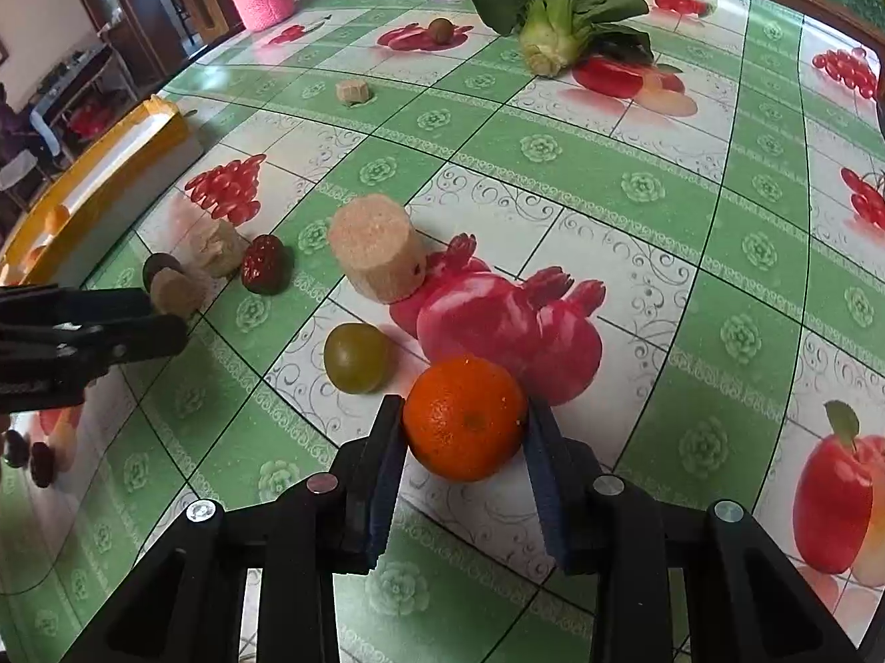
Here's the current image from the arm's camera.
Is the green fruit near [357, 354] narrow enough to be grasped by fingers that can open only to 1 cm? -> no
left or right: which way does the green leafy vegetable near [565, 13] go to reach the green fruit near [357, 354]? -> left
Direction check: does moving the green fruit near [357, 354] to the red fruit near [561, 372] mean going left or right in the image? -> right
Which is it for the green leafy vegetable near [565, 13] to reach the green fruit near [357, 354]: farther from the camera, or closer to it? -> closer
